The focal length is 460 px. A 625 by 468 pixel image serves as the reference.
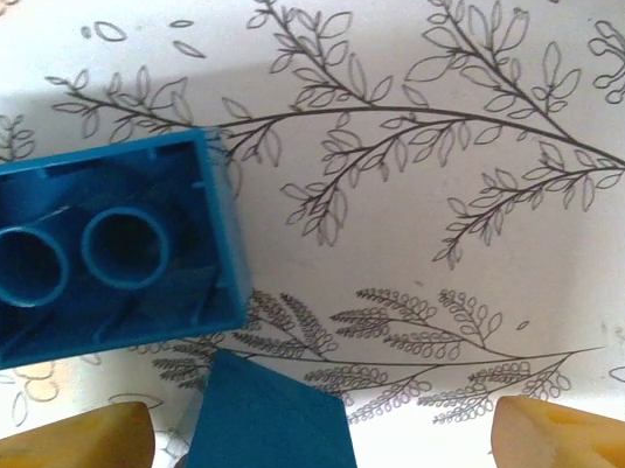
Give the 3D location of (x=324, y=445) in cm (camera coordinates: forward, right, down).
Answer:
(8.6, 0.2, 4.1)

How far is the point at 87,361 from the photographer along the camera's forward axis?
98 mm

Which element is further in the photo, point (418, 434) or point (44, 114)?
point (418, 434)

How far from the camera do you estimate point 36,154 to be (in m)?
0.09

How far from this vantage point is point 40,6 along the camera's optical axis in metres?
0.08

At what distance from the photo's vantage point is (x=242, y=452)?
75 millimetres

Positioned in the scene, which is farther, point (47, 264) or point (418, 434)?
point (418, 434)

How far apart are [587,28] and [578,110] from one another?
0.60 inches

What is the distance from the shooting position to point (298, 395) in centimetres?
9.8

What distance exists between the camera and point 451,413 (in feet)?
0.35

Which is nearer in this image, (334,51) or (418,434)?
(334,51)

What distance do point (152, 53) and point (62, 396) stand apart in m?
0.07

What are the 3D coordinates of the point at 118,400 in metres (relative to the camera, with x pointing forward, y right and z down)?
(0.101, -0.043, 0.037)

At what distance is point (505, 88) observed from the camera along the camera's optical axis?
89 mm

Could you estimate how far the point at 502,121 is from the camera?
0.09 metres

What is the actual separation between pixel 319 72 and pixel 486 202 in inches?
1.69

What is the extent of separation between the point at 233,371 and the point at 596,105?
0.09 meters

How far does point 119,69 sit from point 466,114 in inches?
2.61

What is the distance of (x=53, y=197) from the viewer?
0.281ft

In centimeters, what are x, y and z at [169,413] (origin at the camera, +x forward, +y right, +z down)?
(10.2, -3.2, 4.1)
